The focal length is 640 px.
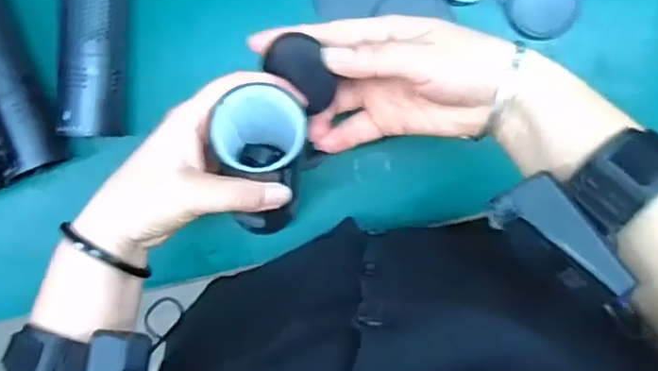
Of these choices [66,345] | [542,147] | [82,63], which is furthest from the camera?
[82,63]

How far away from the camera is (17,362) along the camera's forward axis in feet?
1.087

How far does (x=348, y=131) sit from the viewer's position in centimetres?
39.4

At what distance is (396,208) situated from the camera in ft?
1.795

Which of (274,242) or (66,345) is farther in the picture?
(274,242)

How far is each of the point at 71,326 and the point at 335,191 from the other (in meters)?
0.260

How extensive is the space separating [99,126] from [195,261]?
0.460 ft

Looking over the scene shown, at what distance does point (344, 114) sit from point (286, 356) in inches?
7.15

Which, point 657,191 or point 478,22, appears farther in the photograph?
point 478,22

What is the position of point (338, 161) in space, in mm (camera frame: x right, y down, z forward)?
(6, -20, 541)

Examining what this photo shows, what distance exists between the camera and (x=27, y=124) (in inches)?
19.46

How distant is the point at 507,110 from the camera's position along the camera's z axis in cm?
38.0

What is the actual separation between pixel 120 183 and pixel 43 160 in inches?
7.50

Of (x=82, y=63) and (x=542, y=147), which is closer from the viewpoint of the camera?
(x=542, y=147)

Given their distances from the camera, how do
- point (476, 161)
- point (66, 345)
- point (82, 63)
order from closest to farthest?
1. point (66, 345)
2. point (82, 63)
3. point (476, 161)

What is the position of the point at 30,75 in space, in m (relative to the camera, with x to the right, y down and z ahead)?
(-0.254, -0.094, 0.512)

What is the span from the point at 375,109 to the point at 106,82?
0.234m

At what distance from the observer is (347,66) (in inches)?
13.84

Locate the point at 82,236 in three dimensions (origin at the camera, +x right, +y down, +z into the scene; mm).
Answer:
(-140, 29, 349)

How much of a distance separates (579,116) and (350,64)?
12.3cm

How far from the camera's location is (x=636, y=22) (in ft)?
1.774

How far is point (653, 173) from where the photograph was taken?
339 millimetres

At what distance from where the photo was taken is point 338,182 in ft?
1.782
